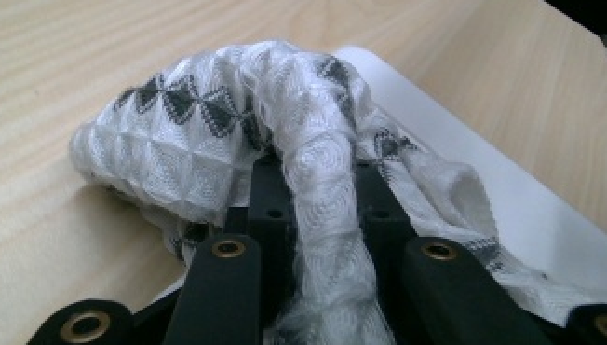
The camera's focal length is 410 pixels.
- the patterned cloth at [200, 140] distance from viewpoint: 0.089m.
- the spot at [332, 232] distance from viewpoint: 0.073m.
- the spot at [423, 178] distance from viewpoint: 0.098m.
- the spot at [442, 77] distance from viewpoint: 0.260m.
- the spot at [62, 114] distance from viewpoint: 0.140m.
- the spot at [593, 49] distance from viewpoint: 0.397m.
